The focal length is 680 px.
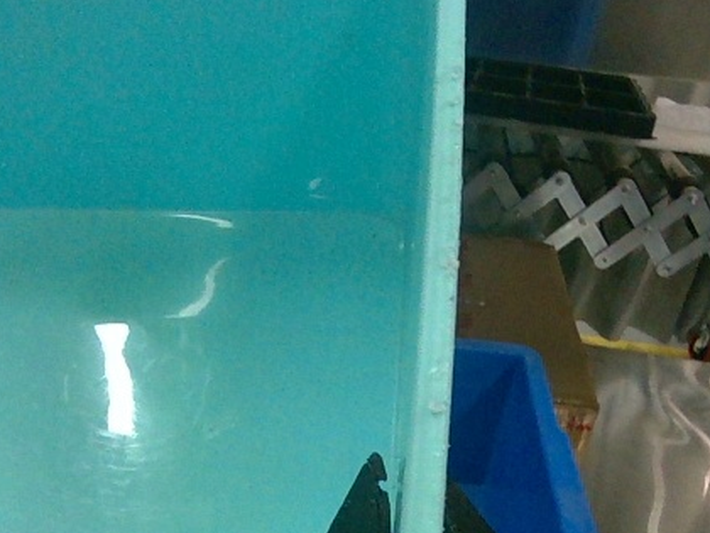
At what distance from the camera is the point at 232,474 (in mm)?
162

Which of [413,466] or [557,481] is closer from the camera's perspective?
[413,466]

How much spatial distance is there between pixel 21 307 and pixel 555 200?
3.920 ft

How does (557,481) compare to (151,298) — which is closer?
(151,298)

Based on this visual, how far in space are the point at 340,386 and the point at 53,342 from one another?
0.080 m

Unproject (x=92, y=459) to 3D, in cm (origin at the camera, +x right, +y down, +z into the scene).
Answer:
(-6.8, 5.0, 16.7)

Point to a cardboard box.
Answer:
(523, 317)

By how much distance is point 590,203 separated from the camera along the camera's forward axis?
125.7 centimetres

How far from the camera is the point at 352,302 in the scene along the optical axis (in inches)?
7.01

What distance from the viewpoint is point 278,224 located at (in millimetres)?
190

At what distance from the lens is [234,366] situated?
6.82 inches

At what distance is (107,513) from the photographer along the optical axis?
6.33 inches

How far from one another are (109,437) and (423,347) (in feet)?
0.395

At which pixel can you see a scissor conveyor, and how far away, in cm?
[675, 232], 125.4 cm

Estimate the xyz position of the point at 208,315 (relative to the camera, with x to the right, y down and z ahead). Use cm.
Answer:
(-4.0, 1.3, 17.9)

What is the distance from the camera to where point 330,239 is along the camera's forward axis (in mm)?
187

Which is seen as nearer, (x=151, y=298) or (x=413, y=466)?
(x=413, y=466)

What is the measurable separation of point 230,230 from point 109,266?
0.117 feet

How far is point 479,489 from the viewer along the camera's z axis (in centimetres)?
67.1
